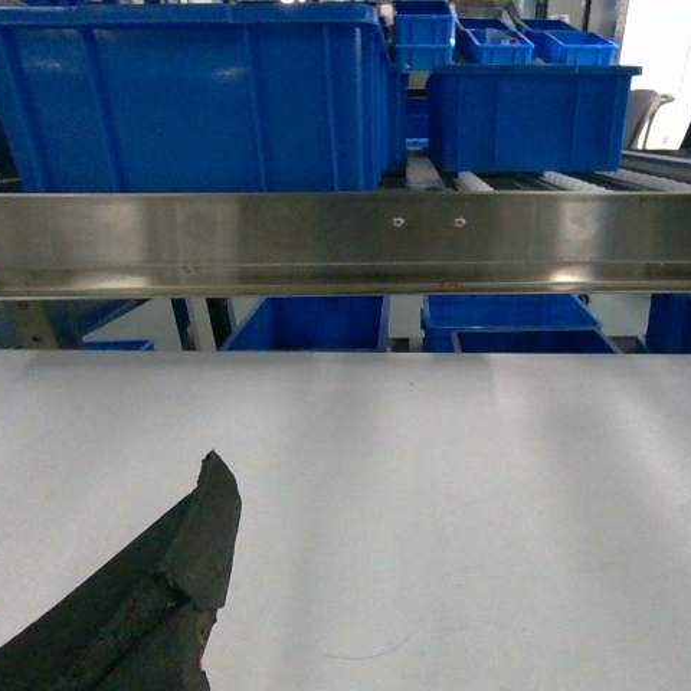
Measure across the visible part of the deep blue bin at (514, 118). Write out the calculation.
Real span ≈ 32.2 cm
Edge pixels: (431, 118), (624, 118)
Apparent span = 624 − 431 = 193 px
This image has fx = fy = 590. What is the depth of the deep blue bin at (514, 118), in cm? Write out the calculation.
Depth = focal length × real span ÷ apparent span = 590 × 32.2 ÷ 193 = 98.4 cm
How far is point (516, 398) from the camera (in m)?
0.576
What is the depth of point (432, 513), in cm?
44.2
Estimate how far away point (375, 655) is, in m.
0.342
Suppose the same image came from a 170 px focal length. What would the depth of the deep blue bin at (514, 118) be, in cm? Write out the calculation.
Depth = focal length × real span ÷ apparent span = 170 × 32.2 ÷ 193 = 28.4 cm
